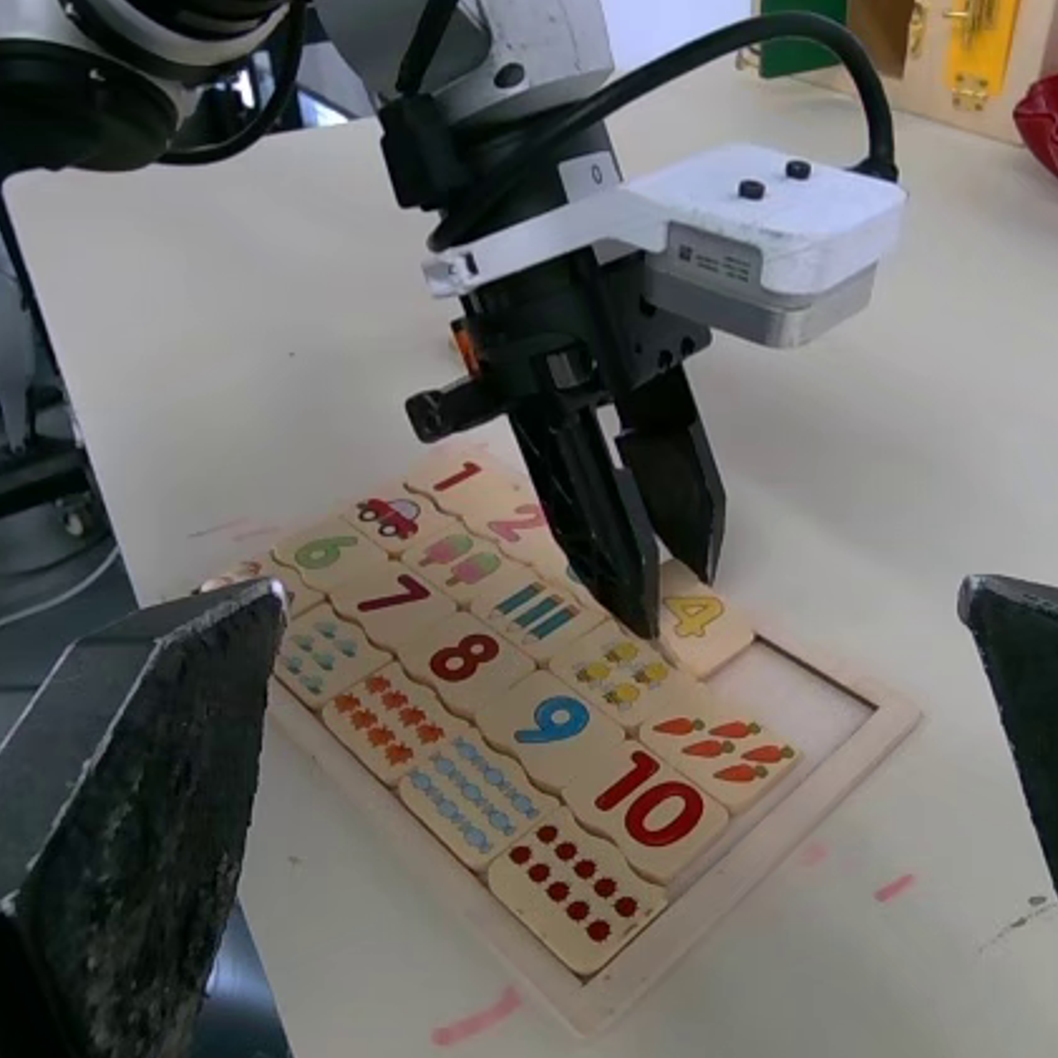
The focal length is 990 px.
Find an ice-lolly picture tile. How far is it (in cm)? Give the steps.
Position in the image: (560, 880)
Opposite edges: (521, 836), (627, 941)
Span in the image = sqrt((627 - 521)^2 + (941 - 836)^2) = 149 px
True span ≈ 3.5 cm
Depth = focal length * true span / span in the image = 990 * 3.5 / 149 = 23.3 cm
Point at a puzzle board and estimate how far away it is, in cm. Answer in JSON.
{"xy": [588, 782], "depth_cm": 25.1}
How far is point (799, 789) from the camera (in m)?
0.247
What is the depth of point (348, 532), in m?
0.341
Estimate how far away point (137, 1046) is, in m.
0.067
